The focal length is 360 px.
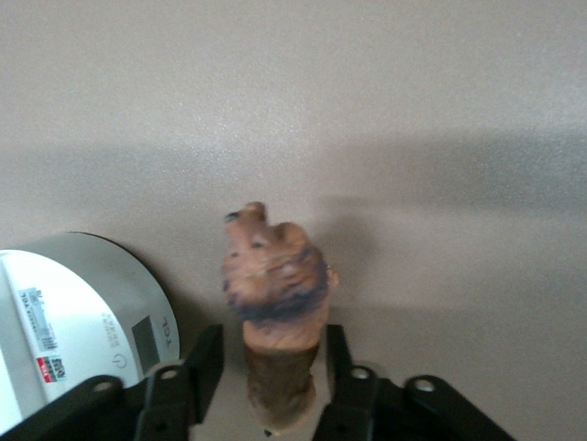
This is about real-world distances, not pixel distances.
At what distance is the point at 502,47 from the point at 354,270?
10.9 centimetres

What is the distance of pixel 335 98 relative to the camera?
6.06 inches

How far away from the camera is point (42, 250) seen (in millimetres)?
163

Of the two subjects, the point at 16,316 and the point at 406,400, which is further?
the point at 16,316

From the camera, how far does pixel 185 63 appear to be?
16.4 centimetres

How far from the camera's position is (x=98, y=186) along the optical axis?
185 millimetres

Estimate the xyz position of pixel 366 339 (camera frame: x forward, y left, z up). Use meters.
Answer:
(0.172, -0.034, -0.056)

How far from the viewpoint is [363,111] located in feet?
0.501

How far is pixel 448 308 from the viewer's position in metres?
0.161

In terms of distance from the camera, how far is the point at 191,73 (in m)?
0.164

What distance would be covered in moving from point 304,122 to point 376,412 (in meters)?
0.116

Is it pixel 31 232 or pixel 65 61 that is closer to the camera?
pixel 65 61

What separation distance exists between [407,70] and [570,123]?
67 millimetres

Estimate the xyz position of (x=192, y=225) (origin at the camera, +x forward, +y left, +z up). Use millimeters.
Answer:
(179, 52, -1)

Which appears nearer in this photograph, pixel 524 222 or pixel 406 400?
pixel 406 400

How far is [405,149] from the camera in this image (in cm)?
15.2

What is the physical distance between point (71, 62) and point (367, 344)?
20.1 cm

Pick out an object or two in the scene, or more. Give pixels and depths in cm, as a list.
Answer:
- lion statue (275, 303): 10.3 cm
